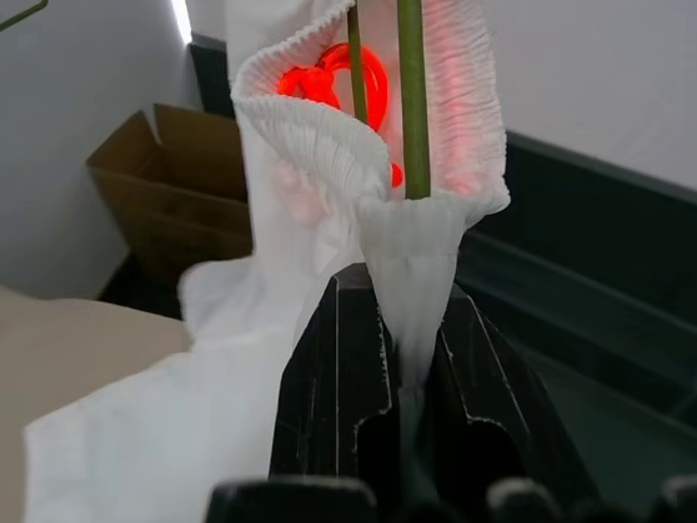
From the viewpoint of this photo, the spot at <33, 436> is 343 millimetres away.
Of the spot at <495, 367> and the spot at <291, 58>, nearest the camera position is the spot at <495, 367>.
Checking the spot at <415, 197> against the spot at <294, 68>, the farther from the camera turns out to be the spot at <294, 68>.
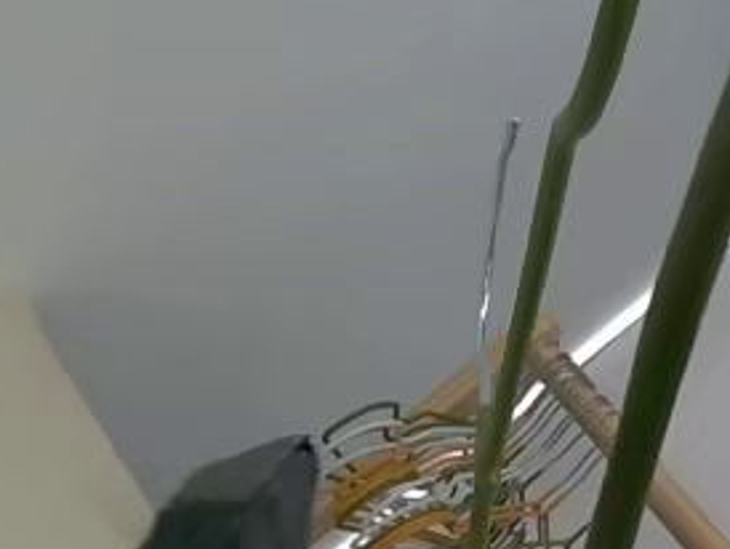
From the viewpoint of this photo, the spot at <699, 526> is 732 millimetres away.
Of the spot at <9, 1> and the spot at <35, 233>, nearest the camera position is the spot at <9, 1>.
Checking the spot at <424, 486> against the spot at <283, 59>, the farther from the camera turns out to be the spot at <283, 59>.
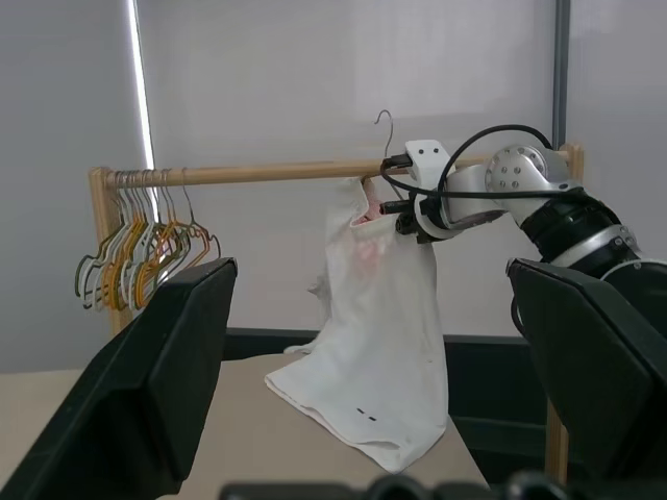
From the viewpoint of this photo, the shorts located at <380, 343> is 601 millimetres away.
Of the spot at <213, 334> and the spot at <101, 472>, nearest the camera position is the spot at <101, 472>.
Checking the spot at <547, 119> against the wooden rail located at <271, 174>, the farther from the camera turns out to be the spot at <547, 119>.
